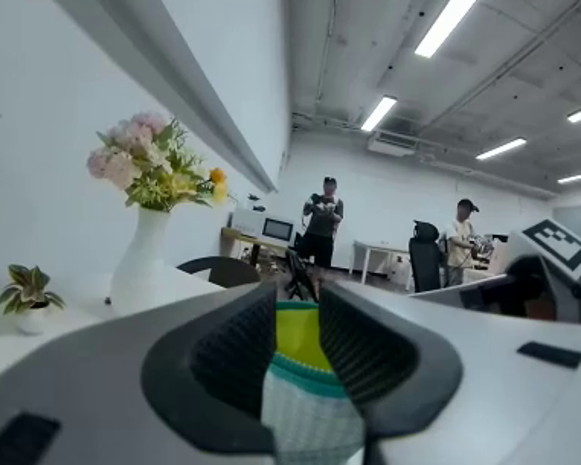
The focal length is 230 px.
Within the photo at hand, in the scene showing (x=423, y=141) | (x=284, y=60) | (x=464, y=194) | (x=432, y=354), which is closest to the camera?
(x=432, y=354)

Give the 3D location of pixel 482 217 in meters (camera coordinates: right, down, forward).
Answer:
(4.491, -0.128, 4.512)

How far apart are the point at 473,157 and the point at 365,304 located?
6088mm

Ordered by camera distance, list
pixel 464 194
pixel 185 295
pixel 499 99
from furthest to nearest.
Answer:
pixel 464 194, pixel 499 99, pixel 185 295

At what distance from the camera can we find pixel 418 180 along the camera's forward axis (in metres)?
4.62

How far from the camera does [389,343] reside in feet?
0.23

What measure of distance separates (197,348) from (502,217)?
6.79 meters

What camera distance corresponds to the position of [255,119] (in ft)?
5.49

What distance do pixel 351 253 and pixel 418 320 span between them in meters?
4.76

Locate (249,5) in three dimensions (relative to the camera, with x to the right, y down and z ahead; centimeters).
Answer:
(-24.1, -119.8, 84.9)

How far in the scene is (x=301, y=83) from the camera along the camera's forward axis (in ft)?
10.30

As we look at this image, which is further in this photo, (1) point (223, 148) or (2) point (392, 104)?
(2) point (392, 104)

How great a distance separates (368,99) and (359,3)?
195.3 centimetres

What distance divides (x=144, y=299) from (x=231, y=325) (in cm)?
37.3

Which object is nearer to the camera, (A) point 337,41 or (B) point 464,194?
(A) point 337,41

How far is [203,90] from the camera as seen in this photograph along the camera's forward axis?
89.1 centimetres

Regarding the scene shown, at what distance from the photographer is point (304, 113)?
4123 mm

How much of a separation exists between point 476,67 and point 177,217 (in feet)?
12.45

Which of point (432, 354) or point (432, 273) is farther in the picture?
point (432, 273)

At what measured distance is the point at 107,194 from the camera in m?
0.65

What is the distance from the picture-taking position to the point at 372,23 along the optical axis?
1.80 meters

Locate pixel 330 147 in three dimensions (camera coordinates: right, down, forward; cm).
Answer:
(86.7, -182.8, 469.8)

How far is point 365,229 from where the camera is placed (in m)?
4.65
